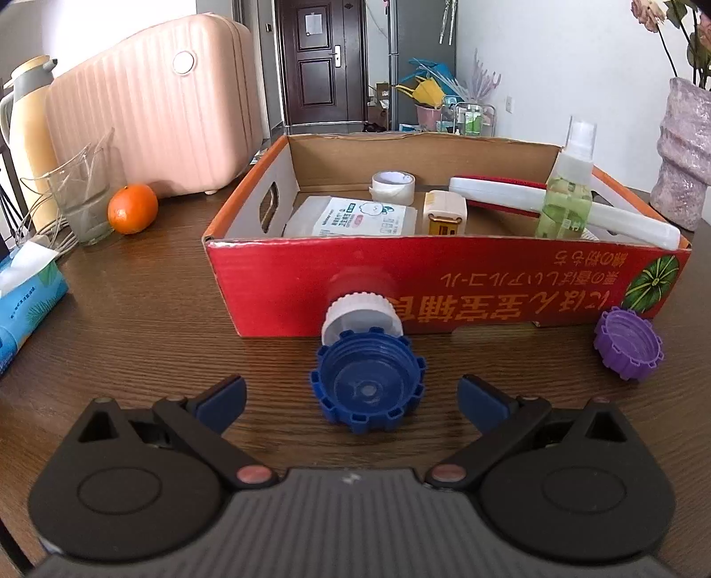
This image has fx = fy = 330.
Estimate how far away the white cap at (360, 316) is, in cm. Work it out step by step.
Real span ~ 3.7 cm
Opposite edges: (324, 321), (395, 312)
Span in the image = sqrt((395 - 324)**2 + (321 - 312)**2) = 72 px
Distance = focal length * real span / span in the image = 330 * 3.7 / 72 = 17.0 cm
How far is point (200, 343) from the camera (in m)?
0.200
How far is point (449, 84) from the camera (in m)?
1.842
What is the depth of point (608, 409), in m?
0.073
